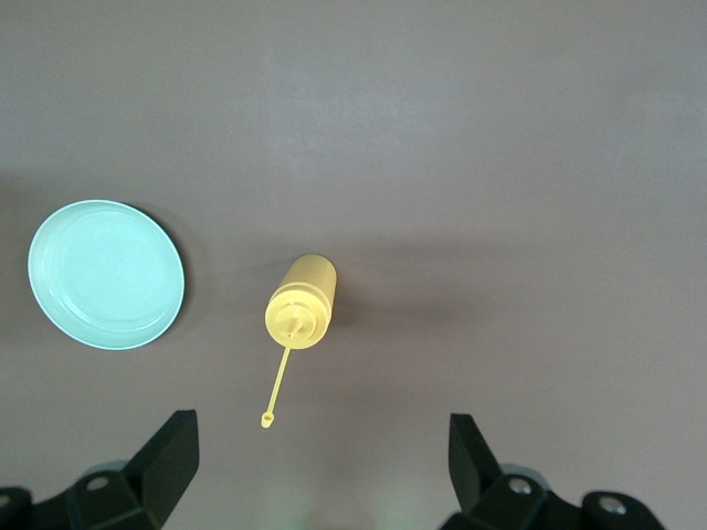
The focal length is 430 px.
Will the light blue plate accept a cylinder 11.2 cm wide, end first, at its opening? Yes.
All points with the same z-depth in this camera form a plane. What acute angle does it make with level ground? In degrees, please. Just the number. 13
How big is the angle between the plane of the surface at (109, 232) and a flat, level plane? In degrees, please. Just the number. 4
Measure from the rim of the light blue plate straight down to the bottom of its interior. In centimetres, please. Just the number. 1.8
